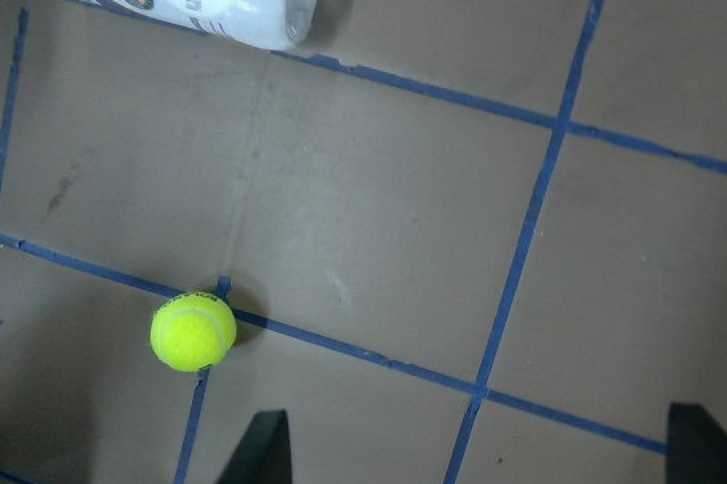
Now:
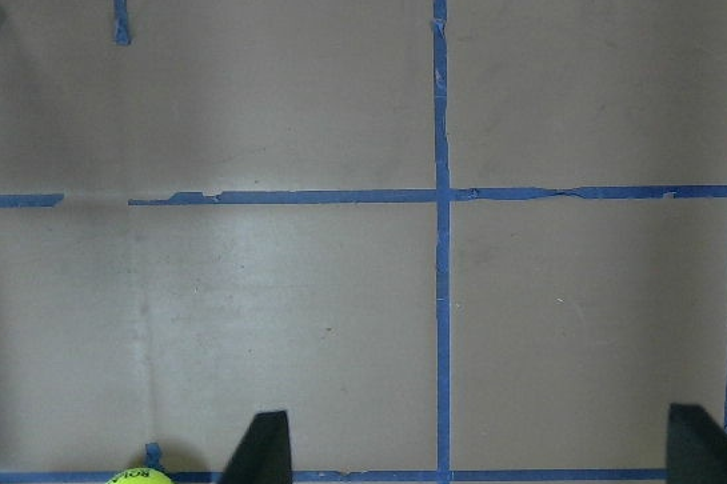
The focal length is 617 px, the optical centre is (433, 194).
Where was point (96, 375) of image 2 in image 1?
[197, 200]
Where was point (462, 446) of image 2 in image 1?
[504, 368]
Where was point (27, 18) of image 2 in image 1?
out of view
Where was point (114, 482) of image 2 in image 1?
[185, 296]
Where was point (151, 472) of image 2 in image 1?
[218, 300]
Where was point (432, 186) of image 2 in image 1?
[554, 113]
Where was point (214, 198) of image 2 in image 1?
[348, 68]
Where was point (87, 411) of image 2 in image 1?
[179, 230]
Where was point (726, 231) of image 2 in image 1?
out of view
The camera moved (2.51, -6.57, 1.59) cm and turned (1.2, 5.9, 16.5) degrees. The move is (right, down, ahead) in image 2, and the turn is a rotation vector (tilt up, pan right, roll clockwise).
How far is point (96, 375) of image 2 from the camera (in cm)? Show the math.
Match in image 1: (197, 200)
Lens distortion: small
With the camera's turn undone = (197, 200) rotated by (-1.2, -5.9, -16.5) degrees = (135, 293)
Disparity in y = 293 - 375 = -82 px
Pixels from centre = 293 - 194 = 99 px
Depth = (focal length × move down - pixels from centre × move ahead) / disparity = (617 × (-6.57) - 99 × 1.59) / (-82) = (-4053.69 - 157.41) / (-82) = -4211.1 / (-82) = 51.4 cm
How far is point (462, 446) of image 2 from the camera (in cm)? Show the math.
Match in image 1: (504, 368)
Lens distortion: small
With the camera's turn undone = (504, 368) rotated by (-1.2, -5.9, -16.5) degrees = (489, 362)
Disparity in y = 362 - 446 = -84 px
Pixels from centre = 362 - 194 = 168 px
Depth = (focal length × move down - pixels from centre × move ahead) / disparity = (617 × (-6.57) - 168 × 1.59) / (-84) = (-4053.69 - 267.12) / (-84) = -4320.81 / (-84) = 51.4 cm
